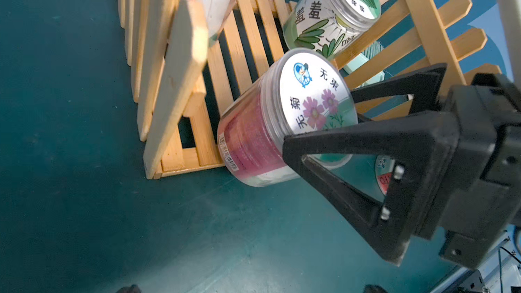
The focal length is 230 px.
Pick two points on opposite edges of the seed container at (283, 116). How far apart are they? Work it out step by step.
Actual size ≈ 11.2 cm
Edges: (229, 169), (338, 72)
Apparent size = √((338 − 229)² + (169 − 72)²) = 146 px
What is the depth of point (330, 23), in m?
0.256
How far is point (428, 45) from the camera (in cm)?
24.8
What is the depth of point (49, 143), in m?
0.180
